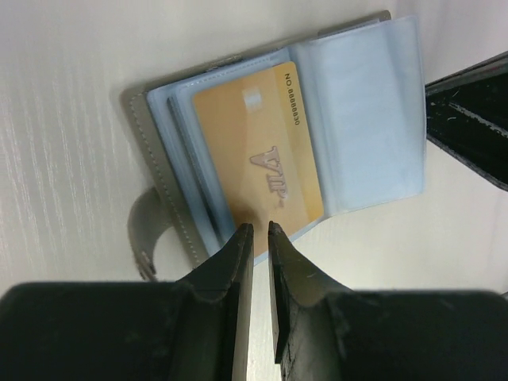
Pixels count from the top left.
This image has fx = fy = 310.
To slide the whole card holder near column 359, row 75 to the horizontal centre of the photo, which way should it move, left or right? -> Left.
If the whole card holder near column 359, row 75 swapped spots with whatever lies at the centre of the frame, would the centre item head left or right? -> Right.
